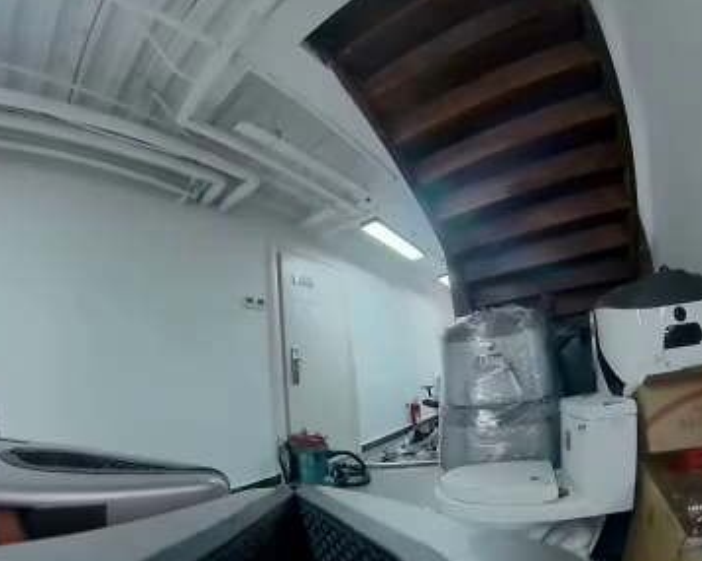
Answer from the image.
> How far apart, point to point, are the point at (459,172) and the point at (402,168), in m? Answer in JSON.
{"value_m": 0.34}
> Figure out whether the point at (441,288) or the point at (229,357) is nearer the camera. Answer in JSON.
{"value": "point at (229,357)"}
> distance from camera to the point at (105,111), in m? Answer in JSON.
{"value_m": 1.51}
